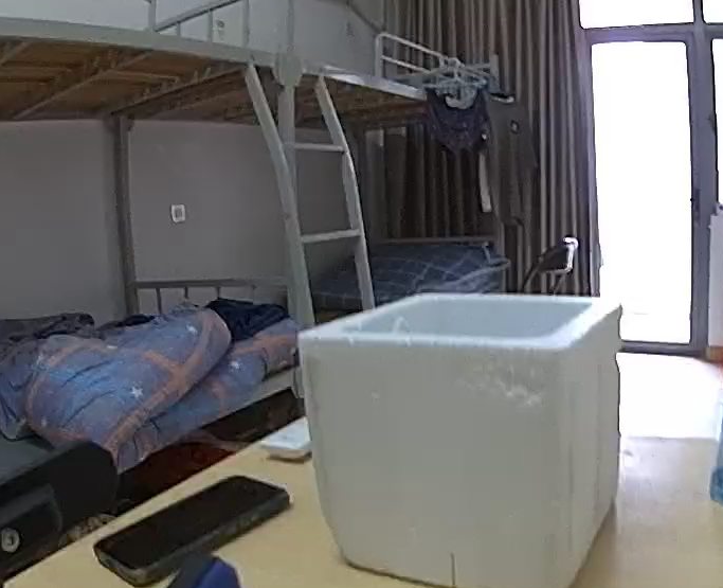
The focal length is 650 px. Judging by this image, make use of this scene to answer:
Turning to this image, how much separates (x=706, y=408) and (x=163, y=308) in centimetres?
249.1

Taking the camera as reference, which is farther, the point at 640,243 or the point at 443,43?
the point at 443,43

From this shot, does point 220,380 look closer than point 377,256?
Yes

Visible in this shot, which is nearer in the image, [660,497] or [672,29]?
[660,497]

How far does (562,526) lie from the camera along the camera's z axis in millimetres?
335

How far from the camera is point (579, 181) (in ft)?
11.94

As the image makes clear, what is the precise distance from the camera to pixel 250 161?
338.7 cm

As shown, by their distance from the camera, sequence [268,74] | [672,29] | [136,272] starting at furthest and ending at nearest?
[672,29], [136,272], [268,74]

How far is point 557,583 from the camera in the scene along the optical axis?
339 millimetres

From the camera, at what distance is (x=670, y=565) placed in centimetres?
36.3

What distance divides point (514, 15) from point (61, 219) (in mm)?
2820

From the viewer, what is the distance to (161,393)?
1.52 meters

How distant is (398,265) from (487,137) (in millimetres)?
860

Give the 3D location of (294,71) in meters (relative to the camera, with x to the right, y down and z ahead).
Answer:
(-0.250, -0.751, 2.119)

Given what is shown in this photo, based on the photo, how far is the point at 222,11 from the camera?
303.0cm

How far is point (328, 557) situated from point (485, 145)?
3.24 m

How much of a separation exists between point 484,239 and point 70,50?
2.85m

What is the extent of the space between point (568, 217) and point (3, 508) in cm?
382.6

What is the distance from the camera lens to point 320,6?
3.75 metres

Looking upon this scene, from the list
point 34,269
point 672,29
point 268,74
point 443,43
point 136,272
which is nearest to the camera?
point 268,74

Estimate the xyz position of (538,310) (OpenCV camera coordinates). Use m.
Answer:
(0.133, 0.012, 0.478)

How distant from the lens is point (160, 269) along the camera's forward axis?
2.90 m

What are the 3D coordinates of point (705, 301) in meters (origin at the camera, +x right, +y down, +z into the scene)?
(2.005, 0.009, 3.444)
